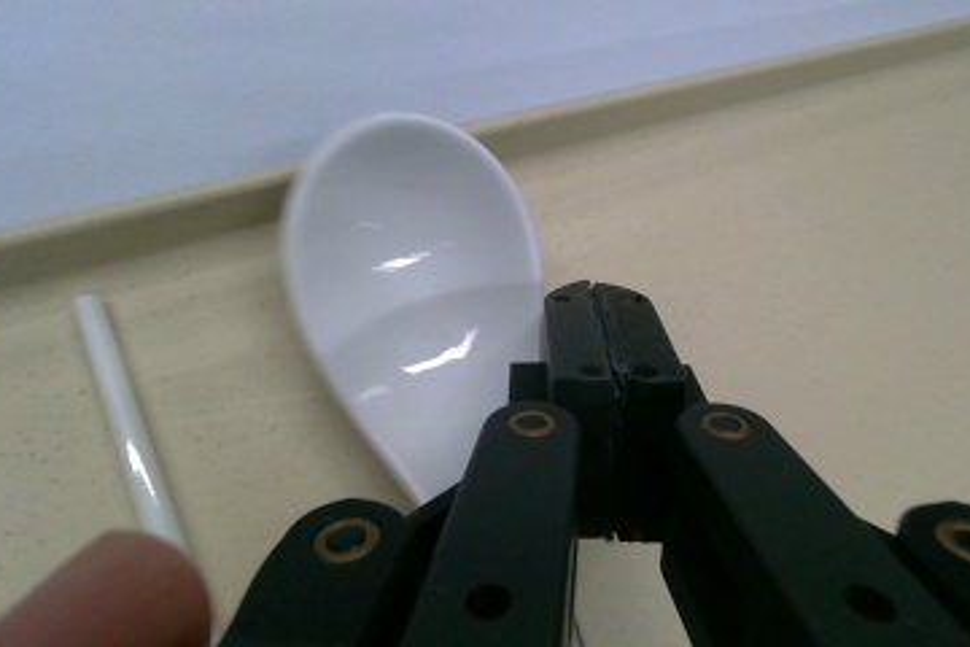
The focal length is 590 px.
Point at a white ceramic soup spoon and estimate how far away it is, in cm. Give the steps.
Location: (413, 289)
Opposite edges: (318, 359), (529, 219)
Apparent size = √((529 - 318)² + (359 - 219)²) = 253 px
Real size ≈ 4.9 cm
Distance from the camera = focal length · real size / apparent size = 590 · 4.9 / 253 = 11.4 cm
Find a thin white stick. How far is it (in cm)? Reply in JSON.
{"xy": [125, 411], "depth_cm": 9.1}
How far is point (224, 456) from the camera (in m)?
0.095
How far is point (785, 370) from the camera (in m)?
0.133
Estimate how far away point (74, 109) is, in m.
0.108
